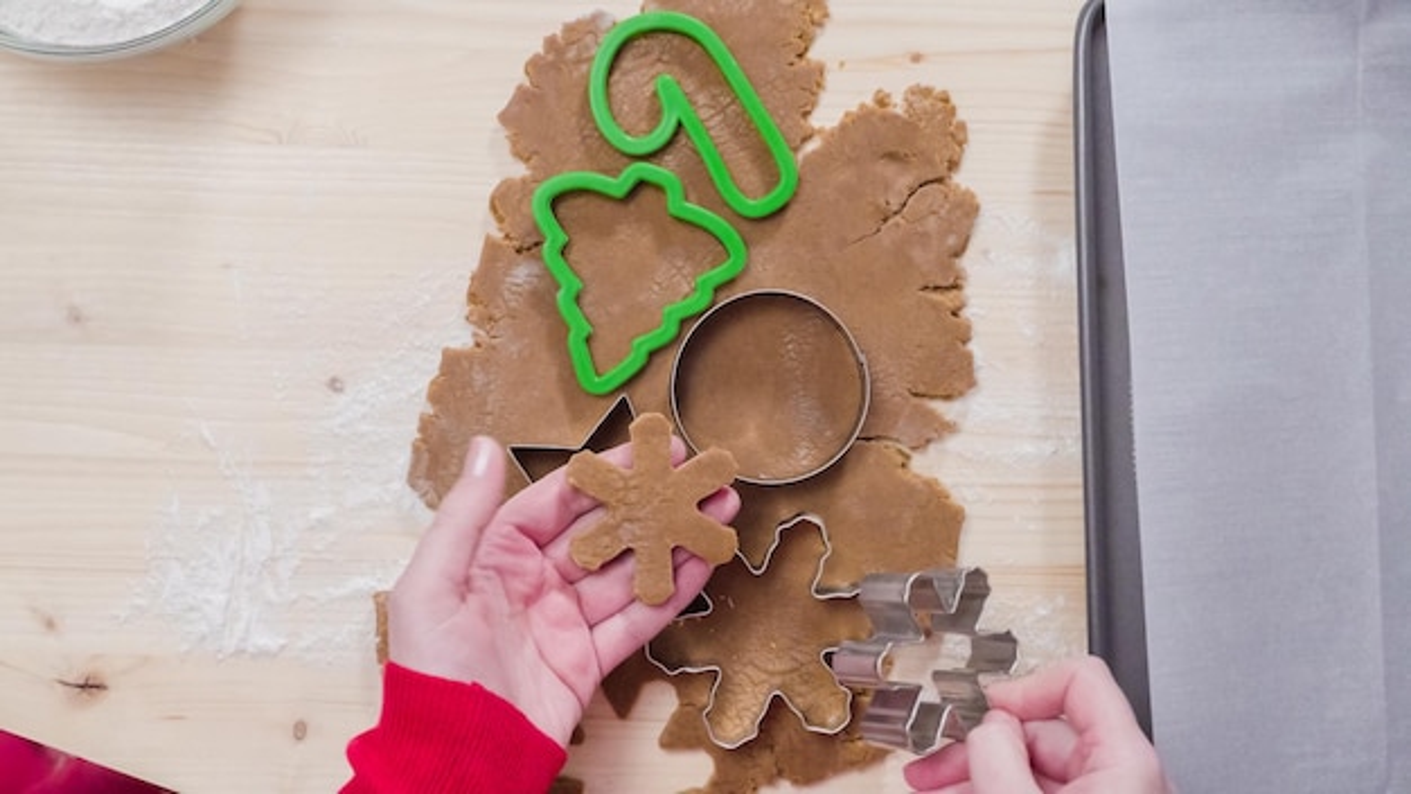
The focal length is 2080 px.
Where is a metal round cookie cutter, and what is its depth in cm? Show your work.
Location: (771, 386)
Opposite edges: (681, 341), (859, 429)
Apparent span = √((859 − 681)² + (429 − 341)²) = 199 px
True span ≈ 7.6 cm
Depth = focal length × true span / apparent span = 2080 × 7.6 / 199 = 79.4 cm
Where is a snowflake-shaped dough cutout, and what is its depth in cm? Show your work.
Location: (652, 508)
Opposite edges: (643, 601), (663, 416)
Apparent span = √((663 − 643)² + (601 − 416)²) = 186 px
True span ≈ 6.8 cm
Depth = focal length × true span / apparent span = 2080 × 6.8 / 186 = 76.0 cm
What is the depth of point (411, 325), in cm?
80.5
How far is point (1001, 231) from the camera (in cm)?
80.7
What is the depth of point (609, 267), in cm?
80.5
